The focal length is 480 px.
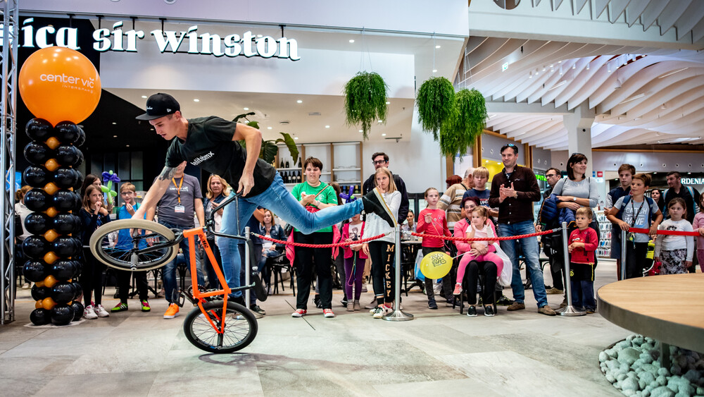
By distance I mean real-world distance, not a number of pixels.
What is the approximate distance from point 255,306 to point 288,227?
0.88 meters

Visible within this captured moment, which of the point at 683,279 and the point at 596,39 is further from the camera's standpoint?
the point at 596,39

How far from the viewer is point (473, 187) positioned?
19.6 feet

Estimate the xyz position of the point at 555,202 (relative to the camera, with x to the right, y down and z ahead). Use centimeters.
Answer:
(210, 4, 495)

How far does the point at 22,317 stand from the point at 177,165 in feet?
9.09

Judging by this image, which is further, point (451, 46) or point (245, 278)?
point (451, 46)

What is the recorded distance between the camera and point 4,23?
416 cm

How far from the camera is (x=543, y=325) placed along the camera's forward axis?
365cm

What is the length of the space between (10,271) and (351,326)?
3.03 meters

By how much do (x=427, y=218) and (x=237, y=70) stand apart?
454 cm

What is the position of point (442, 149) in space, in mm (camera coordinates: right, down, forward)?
(1625, -885, 8609)

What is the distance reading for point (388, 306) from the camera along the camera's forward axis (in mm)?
4293

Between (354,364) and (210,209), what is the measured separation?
9.36ft

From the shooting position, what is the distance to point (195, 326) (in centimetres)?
348

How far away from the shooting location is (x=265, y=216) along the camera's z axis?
6.39 m

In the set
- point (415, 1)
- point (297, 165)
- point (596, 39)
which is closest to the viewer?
point (415, 1)

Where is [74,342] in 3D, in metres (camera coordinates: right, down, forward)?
(-1.90, 0.98, 3.27)

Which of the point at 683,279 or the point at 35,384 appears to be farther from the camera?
the point at 683,279

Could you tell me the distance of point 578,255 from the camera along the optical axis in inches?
171

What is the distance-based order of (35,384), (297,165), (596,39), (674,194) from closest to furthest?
1. (35,384)
2. (674,194)
3. (596,39)
4. (297,165)

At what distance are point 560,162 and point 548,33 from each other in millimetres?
18214

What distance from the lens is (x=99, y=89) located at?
173 inches

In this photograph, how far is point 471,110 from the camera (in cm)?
820
